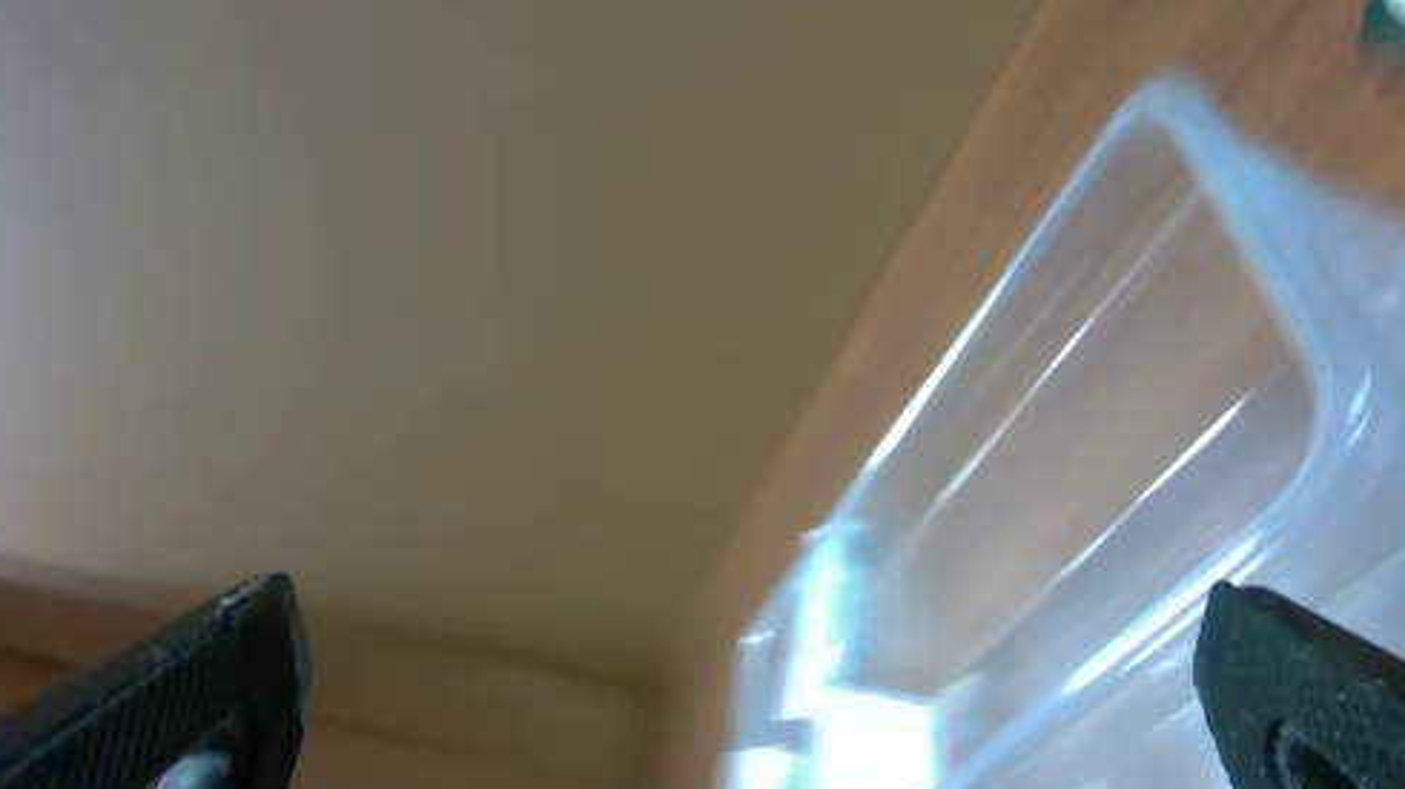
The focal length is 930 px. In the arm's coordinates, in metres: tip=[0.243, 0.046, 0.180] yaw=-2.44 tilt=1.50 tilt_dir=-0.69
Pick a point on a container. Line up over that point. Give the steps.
Container: pixel (1240, 397)
Where the gripper would land: right of the picture
Gap right in the picture: about -0.065 m
Gap up in the picture: about 0.178 m
Picture right, in the arm's axes = (cos(yaw), sin(yaw)) = (cos(-2.44), sin(-2.44)) = (-0.764, -0.645)
Picture up, in the arm's axes = (-sin(yaw), cos(yaw)) = (0.645, -0.764)
Move = gap right * picture right + gap up * picture up = -0.065 * (-0.764, -0.645) + 0.178 * (0.645, -0.764) = (0.164, -0.094) m
New position = tip + move = (0.243, 0.046) + (0.164, -0.094) = (0.407, -0.048) m
Length of the move = sqrt(0.164^2 + (-0.094)^2) = 0.189 m
Lined up already (within 0.02 m)? 0.189 >= 0.02, so no
